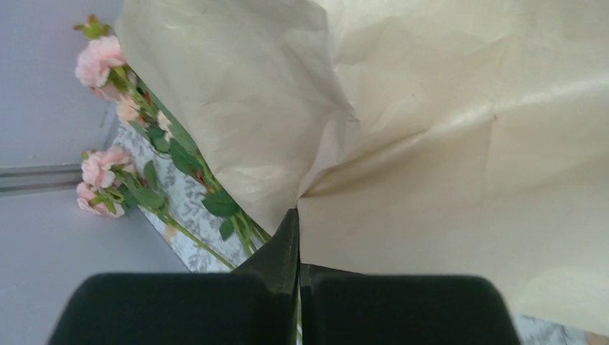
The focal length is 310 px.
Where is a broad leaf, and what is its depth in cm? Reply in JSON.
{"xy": [220, 205], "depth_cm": 32.6}
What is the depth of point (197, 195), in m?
0.431
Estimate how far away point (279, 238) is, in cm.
10.3
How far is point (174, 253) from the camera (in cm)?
47.0
